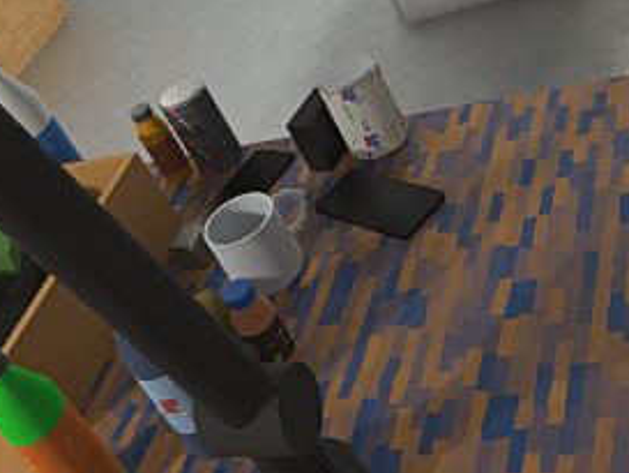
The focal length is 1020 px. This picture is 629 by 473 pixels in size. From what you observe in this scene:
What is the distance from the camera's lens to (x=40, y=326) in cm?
107.1

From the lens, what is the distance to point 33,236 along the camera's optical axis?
0.596 m

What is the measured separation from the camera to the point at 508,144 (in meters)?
1.139

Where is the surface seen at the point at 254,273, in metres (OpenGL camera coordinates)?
(-0.065, -0.039, -1.101)

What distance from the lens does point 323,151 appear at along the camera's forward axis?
122.7 cm

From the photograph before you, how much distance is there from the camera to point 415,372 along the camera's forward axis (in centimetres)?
95.0

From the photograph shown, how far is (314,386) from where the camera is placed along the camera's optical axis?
0.815 meters

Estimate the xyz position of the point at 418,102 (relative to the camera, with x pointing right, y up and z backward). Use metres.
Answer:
(0.257, 0.334, -2.553)

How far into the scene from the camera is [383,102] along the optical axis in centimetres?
118.3

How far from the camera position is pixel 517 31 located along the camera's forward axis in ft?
8.538

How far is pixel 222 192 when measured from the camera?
1.299m

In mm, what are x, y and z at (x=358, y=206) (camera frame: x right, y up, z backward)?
(49, 34, -1156)
